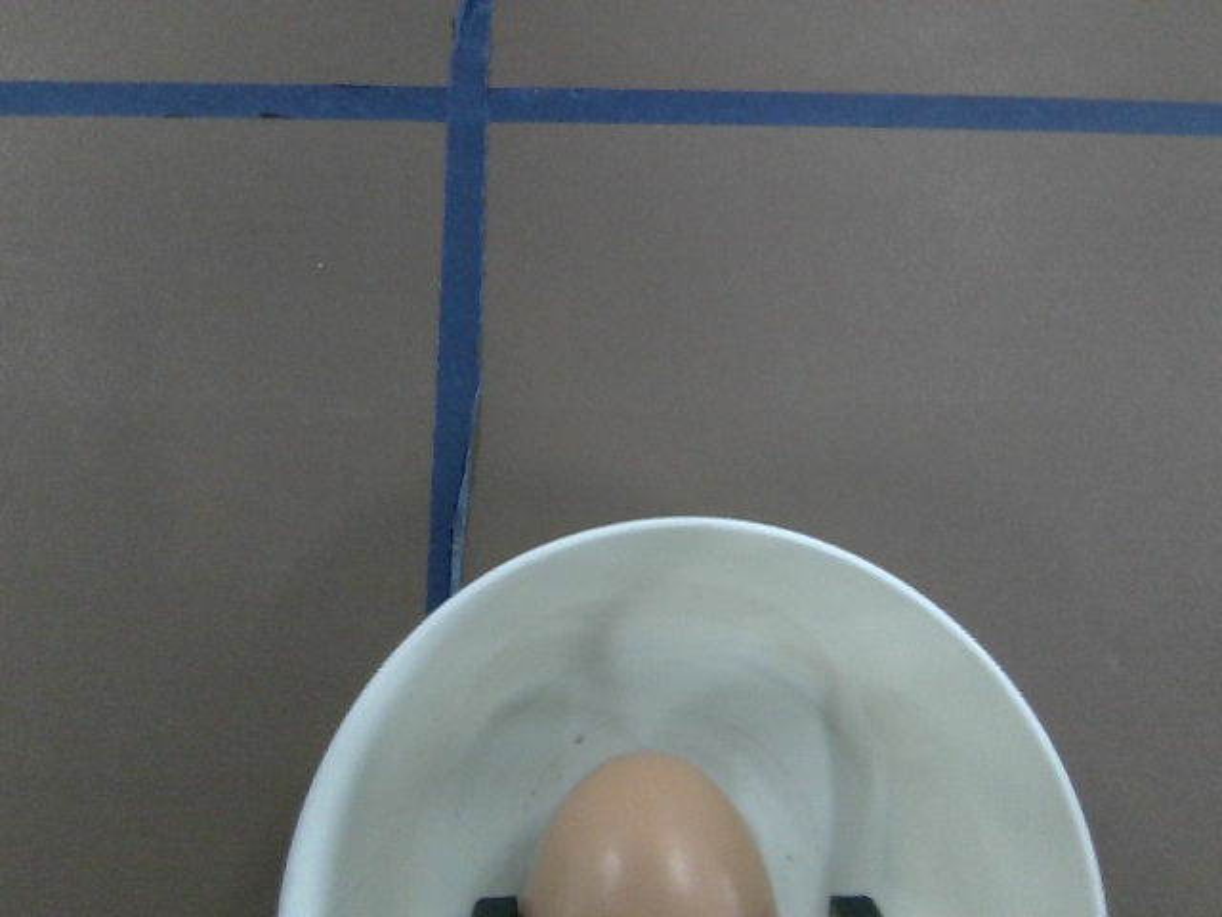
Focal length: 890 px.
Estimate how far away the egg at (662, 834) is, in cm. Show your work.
True span: about 3.6 cm
Edge pixels: (547, 834), (753, 834)
Apparent span = 753 - 547 = 206 px
Depth = focal length * true span / apparent span = 890 * 3.6 / 206 = 15.6 cm
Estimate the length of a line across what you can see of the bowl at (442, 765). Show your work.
True span: about 10.5 cm
Edge pixels: (346, 717), (1035, 717)
Apparent span = 1035 - 346 = 689 px
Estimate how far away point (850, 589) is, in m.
0.15
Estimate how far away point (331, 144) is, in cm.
20.9
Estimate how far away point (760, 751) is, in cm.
17.3
